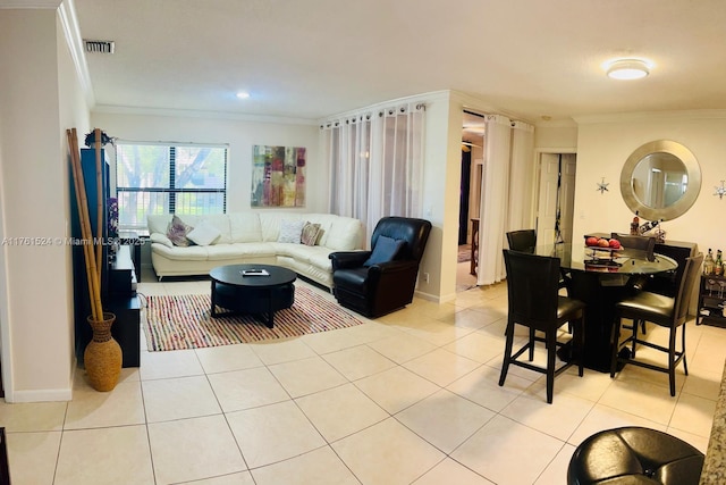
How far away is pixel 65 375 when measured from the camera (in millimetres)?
2768

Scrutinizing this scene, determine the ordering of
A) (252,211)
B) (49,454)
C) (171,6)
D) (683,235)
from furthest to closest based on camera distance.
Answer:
(252,211) → (683,235) → (171,6) → (49,454)

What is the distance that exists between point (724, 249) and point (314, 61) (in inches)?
198

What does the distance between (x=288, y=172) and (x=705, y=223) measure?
5.86m

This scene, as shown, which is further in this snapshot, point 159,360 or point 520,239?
point 520,239

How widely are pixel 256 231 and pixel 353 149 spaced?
203 centimetres

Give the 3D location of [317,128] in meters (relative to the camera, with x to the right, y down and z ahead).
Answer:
(-0.80, -1.96, 7.59)

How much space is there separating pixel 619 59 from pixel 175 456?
13.4 feet

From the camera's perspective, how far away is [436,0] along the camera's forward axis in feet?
8.34

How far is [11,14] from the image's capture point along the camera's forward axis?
2490mm

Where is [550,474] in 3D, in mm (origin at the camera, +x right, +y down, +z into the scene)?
(938, 1156, 2189)

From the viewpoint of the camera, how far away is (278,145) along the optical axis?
7.34 metres

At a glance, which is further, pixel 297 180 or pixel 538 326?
pixel 297 180

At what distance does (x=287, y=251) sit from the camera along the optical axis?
21.1ft

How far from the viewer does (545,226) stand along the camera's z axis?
6.99 metres

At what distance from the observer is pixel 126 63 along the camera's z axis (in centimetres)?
409

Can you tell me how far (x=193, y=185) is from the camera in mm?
7047

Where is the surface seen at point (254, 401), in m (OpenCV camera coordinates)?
(-0.70, 1.03, 2.83)

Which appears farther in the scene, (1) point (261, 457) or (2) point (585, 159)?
(2) point (585, 159)

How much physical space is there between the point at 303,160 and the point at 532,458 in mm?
6146

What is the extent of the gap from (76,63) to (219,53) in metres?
1.22

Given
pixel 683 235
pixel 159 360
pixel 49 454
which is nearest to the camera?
pixel 49 454

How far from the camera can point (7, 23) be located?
2.49m
